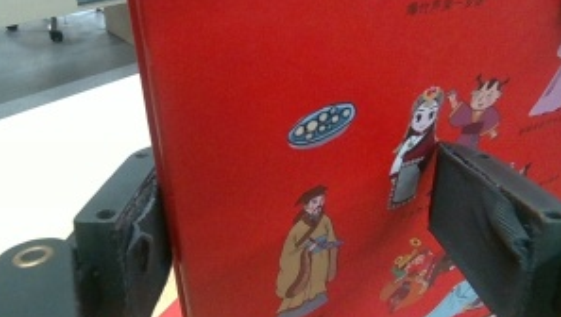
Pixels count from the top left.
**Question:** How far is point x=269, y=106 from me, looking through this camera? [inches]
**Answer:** 2.9 inches

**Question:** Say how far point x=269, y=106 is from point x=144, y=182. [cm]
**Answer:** 2.8 centimeters

